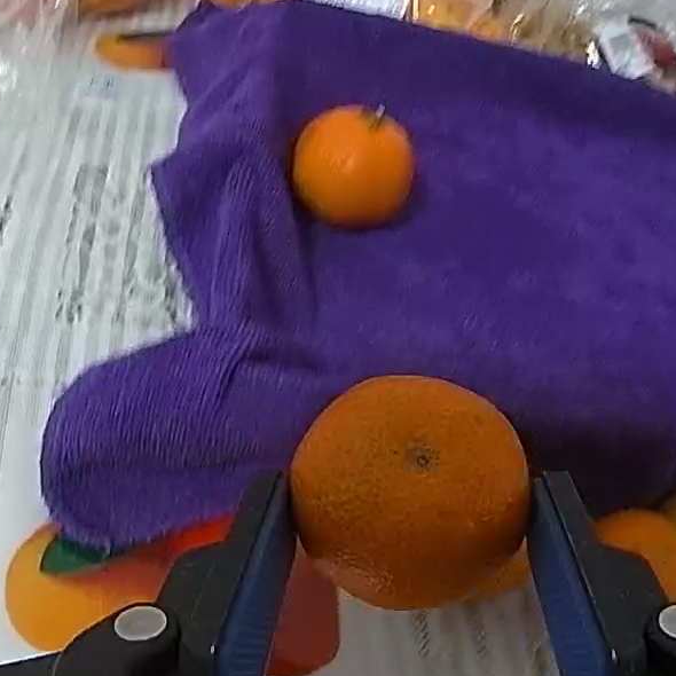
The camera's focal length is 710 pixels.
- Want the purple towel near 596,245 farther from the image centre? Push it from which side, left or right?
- left
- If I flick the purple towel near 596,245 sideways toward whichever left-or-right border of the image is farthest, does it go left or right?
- left
